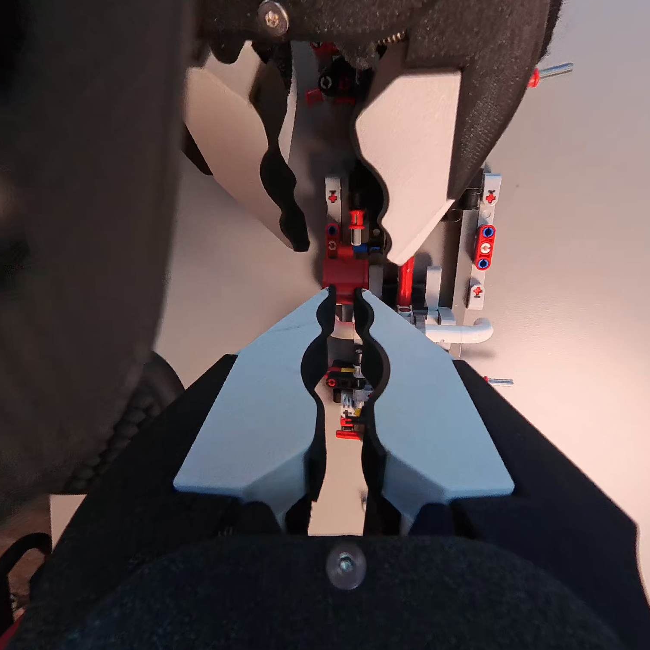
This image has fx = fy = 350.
i need the depth for the white curved pipe located at (467, 330)
(Unit: millimeters) Just the number. 168
Tell me how far into the scene the spot at pixel (253, 274) sits, measured from the camera. (Unit: millimeters) Just the number. 224
Q: distance between the spot at pixel (392, 110) and the white curved pipe located at (467, 330) (millimeters)? Just the number. 115
Any idea how far the spot at pixel (181, 264) is from the spot at pixel (310, 270) (millimeters)? Just the number. 84
